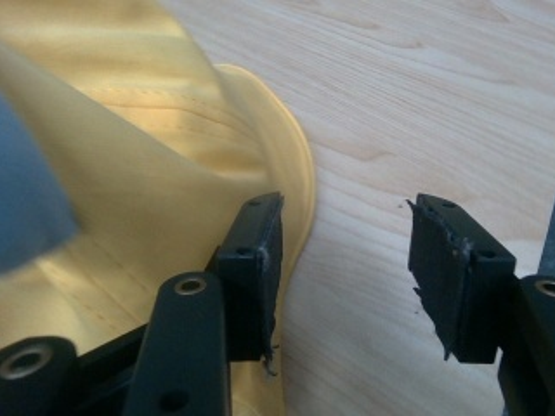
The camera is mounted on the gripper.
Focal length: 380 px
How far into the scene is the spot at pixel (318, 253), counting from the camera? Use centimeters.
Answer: Roughly 18.2 cm from the viewpoint.
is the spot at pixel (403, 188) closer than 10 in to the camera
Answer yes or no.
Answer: Yes.
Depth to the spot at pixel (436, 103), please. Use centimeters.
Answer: The depth is 22.7 cm.
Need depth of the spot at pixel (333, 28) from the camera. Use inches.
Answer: Close to 10.1 in.
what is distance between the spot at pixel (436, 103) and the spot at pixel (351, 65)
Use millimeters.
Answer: approx 60 mm
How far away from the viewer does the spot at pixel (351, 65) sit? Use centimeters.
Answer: 24.1 cm or so.
